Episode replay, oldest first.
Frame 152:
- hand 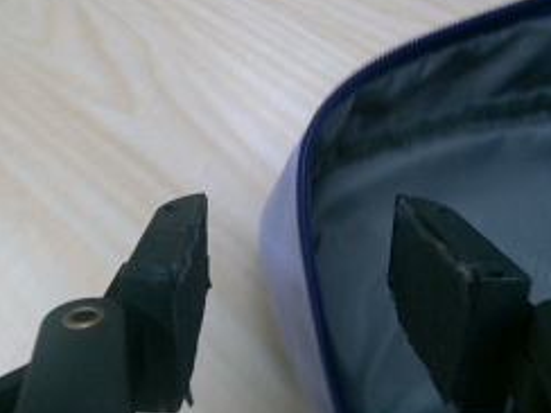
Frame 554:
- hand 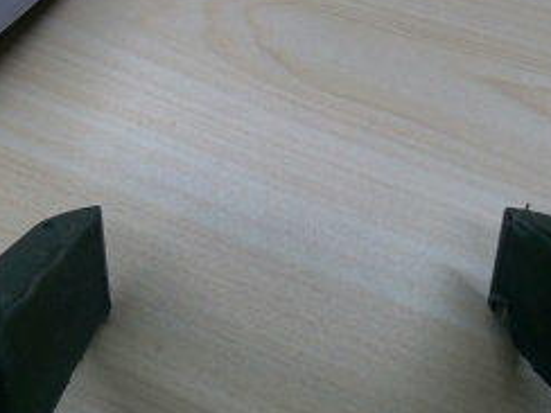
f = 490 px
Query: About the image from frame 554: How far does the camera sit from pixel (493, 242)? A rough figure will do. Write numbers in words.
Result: eleven centimetres
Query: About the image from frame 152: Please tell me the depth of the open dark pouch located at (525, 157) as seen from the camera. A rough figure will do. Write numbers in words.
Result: nineteen centimetres
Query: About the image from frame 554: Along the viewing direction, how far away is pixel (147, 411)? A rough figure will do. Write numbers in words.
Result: nine centimetres
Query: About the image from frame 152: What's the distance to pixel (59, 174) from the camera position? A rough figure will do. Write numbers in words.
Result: nineteen centimetres
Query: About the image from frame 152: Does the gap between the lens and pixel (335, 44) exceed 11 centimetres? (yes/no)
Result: yes
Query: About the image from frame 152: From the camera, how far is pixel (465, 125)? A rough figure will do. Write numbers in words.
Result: nineteen centimetres
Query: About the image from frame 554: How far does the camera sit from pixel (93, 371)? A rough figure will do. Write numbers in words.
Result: ten centimetres
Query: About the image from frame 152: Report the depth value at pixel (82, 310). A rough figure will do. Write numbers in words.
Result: seven centimetres
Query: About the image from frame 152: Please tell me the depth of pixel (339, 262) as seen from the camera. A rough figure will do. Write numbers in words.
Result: seventeen centimetres
